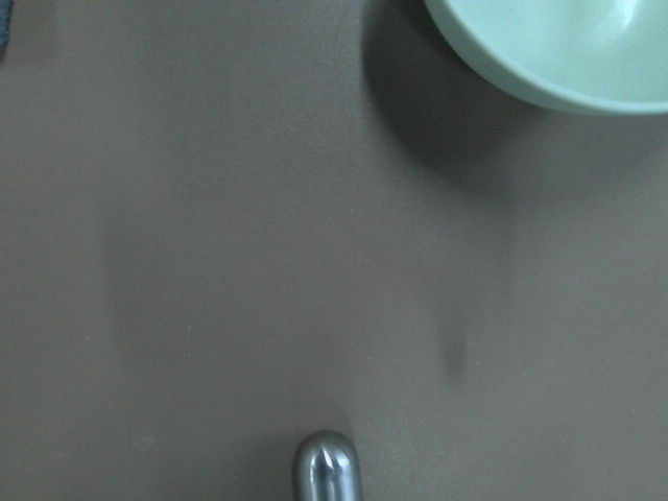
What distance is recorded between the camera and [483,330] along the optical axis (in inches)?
7.66

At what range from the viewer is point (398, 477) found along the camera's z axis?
0.643ft

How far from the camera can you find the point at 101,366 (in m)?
0.191

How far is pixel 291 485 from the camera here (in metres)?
0.194

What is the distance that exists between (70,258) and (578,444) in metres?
0.218

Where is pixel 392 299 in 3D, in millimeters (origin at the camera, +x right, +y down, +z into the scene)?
(23, 20, 193)

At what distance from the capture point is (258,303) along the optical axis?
19.2 cm

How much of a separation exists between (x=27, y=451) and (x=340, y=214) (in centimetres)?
15.7

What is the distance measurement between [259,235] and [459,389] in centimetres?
10.2

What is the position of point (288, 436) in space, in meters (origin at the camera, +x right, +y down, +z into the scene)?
(-0.019, 0.076, 0.194)

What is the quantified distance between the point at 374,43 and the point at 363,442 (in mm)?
159

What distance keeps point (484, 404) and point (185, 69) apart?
0.586ft

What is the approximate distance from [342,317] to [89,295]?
0.101 metres

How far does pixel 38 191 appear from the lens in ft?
0.618

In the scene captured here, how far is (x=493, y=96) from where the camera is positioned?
0.191m

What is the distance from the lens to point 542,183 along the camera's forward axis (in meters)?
0.193

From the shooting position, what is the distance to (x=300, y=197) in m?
0.191

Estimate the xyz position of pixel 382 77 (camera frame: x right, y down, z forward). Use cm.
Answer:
(1.9, -6.7, 19.0)
